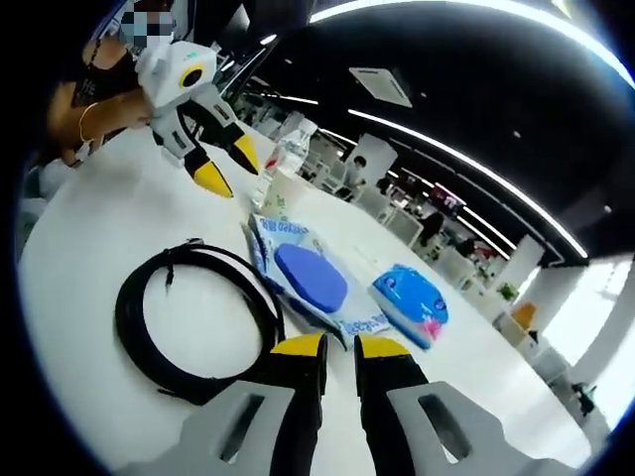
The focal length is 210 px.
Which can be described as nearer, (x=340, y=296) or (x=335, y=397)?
(x=335, y=397)

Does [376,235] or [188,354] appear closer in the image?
[188,354]

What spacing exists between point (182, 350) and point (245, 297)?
8.2 cm

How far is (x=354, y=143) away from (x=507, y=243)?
161.43 inches

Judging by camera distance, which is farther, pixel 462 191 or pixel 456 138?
pixel 462 191

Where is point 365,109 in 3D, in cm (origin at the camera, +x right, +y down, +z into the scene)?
(68.3, -295.2, 401.0)

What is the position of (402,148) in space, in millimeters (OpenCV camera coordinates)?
(1518, -2109, 4259)

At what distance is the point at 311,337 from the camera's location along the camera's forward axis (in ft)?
0.32

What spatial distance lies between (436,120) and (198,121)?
12.716 ft

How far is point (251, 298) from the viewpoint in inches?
6.64

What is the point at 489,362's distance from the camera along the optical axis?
1.116 ft

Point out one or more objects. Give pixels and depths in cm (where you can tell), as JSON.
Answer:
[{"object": "coiled black cable", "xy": [193, 317]}, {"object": "white table", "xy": [69, 248]}, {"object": "paper cup", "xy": [281, 193], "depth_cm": 30.7}, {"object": "small blue tissue pack", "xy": [412, 302], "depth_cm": 28.7}, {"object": "blue oval lid", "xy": [308, 278], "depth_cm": 23.6}, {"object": "clear water bottle", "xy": [295, 144]}]

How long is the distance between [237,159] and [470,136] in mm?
3737

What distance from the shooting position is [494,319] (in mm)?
2191

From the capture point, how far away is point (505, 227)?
344.9 centimetres

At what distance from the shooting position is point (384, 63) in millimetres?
2236

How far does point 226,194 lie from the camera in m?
0.20

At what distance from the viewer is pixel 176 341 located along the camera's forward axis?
94mm
